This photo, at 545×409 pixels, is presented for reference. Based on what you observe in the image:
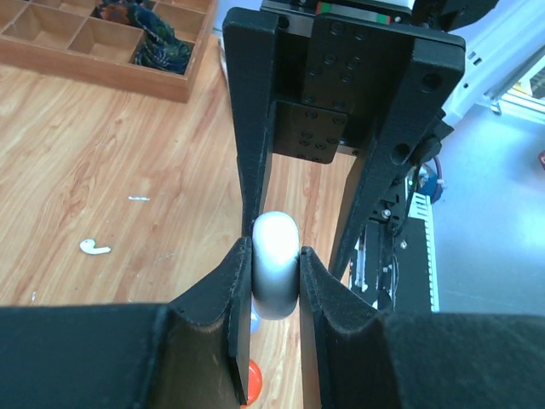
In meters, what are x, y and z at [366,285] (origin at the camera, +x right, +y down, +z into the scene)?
(0.119, 0.104, 0.443)

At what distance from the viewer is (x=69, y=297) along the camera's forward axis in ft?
1.184

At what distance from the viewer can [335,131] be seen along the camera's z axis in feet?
0.599

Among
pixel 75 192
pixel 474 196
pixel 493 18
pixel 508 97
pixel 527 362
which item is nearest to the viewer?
pixel 527 362

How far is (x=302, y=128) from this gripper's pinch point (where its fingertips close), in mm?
74

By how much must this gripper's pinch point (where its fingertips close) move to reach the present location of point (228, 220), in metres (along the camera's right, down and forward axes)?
(-0.065, -0.001, 0.298)

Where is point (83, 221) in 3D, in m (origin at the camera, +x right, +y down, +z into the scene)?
(-0.239, 0.017, 0.405)

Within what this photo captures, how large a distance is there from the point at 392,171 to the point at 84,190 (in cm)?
40.6

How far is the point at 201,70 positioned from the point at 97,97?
175 millimetres

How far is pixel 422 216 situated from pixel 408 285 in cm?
12.5

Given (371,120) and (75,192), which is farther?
(75,192)

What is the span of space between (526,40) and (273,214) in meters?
0.373

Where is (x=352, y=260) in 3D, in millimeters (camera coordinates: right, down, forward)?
(102, 73, 458)

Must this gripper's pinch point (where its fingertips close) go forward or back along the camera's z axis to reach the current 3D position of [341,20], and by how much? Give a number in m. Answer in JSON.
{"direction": "back", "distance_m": 0.023}

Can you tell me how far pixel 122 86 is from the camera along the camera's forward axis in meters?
0.511

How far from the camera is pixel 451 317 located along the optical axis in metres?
0.033

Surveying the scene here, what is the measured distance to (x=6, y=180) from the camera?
409 mm

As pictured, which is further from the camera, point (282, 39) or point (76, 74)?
point (76, 74)

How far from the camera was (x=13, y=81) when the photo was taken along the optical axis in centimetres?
48.2

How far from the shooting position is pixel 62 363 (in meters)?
0.030

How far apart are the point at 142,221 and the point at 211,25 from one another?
0.411 m

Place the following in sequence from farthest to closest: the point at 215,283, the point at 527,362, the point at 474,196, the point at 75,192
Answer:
the point at 474,196 → the point at 75,192 → the point at 215,283 → the point at 527,362

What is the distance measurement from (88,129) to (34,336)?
0.518 meters

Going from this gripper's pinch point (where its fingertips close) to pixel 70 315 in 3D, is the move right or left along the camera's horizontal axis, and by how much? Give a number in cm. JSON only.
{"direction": "left", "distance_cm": 2.0}

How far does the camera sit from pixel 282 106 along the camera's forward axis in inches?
6.86

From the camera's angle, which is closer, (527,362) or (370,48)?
(527,362)

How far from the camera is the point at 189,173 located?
470mm
